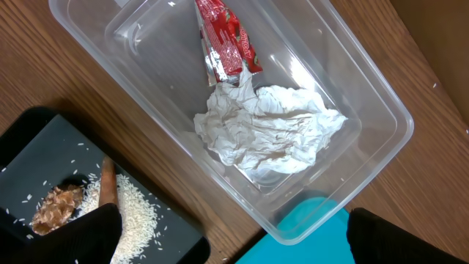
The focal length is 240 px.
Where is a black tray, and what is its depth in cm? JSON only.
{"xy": [44, 158], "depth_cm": 29.4}
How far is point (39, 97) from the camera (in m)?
0.29
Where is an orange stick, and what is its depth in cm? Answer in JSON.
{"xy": [108, 183], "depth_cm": 29.2}
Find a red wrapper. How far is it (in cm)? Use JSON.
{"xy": [224, 40], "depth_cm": 27.0}
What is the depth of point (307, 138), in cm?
30.2
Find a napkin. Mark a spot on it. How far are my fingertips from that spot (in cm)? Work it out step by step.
Where the fingertips would meet: pixel (233, 217), depth ≈ 9.5 cm
Napkin: pixel (267, 136), depth ≈ 29.3 cm
Ahead = object depth - fingertip depth = 29.3 - 9.5 = 19.8 cm
Right of the fingertips ≈ 3.9 cm
Down from the fingertips ≈ -3.0 cm
Straight-line distance = √(ahead² + right² + down²) = √(19.8² + 3.9² + (-3.0)²) = 20.4 cm
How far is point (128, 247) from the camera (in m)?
0.32
